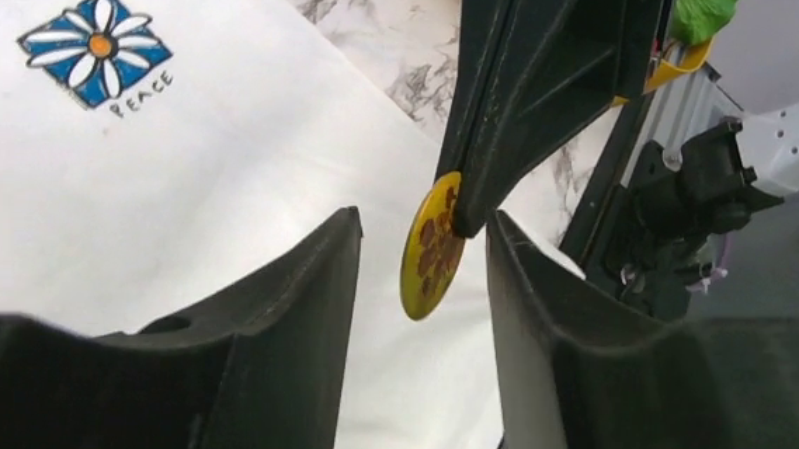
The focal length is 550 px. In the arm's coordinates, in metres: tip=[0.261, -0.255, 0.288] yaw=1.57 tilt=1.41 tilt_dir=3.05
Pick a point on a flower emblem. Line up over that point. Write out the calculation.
Flower emblem: at (98, 47)
Spot straight below the gripper: (421, 220)
Error right in the image: about -0.138 m
Error up in the image: about 0.203 m
Image right, in the arm's axes = (cos(yaw), sin(yaw)) = (cos(1.57), sin(1.57)) = (0.001, 1.000)
Image up, in the arm's axes = (-sin(yaw), cos(yaw)) = (-1.000, 0.001)
Move = error right * image right + error up * image up = -0.138 * (0.001, 1.000) + 0.203 * (-1.000, 0.001) = (-0.203, -0.138) m
Goal = tip + move = (0.261, -0.255) + (-0.203, -0.138) = (0.058, -0.393) m
Length of the move = sqrt((-0.203)^2 + (-0.138)^2) = 0.245 m
Lined up to begin with (within 0.02 m)? 0.245 >= 0.02, so no
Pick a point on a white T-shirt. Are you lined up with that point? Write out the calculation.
White T-shirt: at (183, 126)
Spot straight below the gripper: (421, 220)
Error right in the image: about -0.070 m
Error up in the image: about 0.155 m
Image right, in the arm's axes = (cos(yaw), sin(yaw)) = (cos(1.57), sin(1.57)) = (0.001, 1.000)
Image up, in the arm's axes = (-sin(yaw), cos(yaw)) = (-1.000, 0.001)
Move = error right * image right + error up * image up = -0.070 * (0.001, 1.000) + 0.155 * (-1.000, 0.001) = (-0.155, -0.070) m
Goal = tip + move = (0.261, -0.255) + (-0.155, -0.070) = (0.106, -0.325) m
Length of the move = sqrt((-0.155)^2 + (-0.070)^2) = 0.170 m
Lined up (within 0.02 m)? 0.170 >= 0.02, so no
